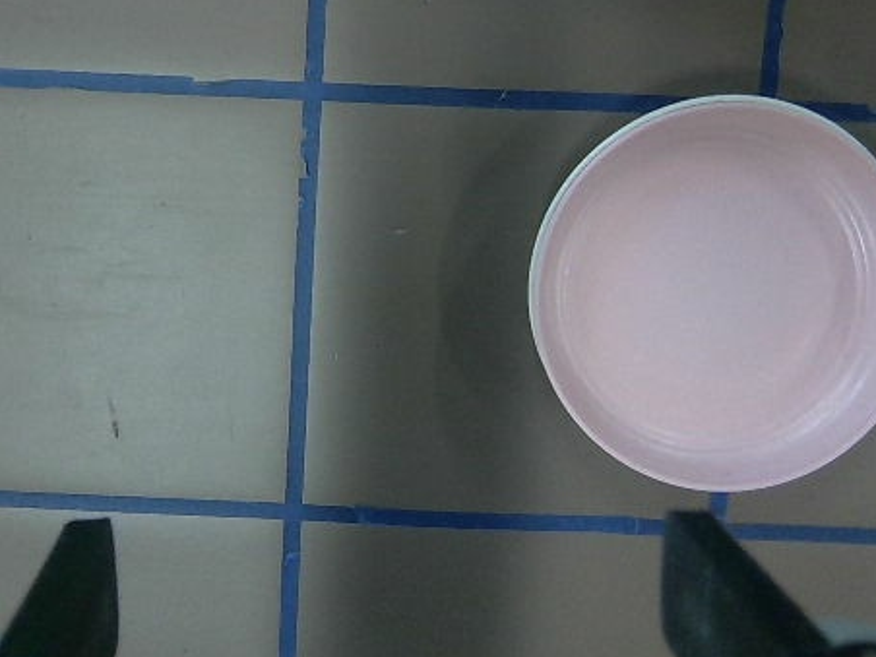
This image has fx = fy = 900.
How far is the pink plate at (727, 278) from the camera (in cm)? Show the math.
Physical size ≈ 20.9 cm
Edges: (640, 119), (814, 467)
Size in pixels = √((814 − 640)² + (467 − 119)²) = 389 px
Distance from the camera = focal length × physical size / size in pixels = 900 × 20.9 / 389 = 48.4 cm
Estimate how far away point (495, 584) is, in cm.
52.3
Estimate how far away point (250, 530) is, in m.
0.520
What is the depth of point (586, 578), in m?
0.521
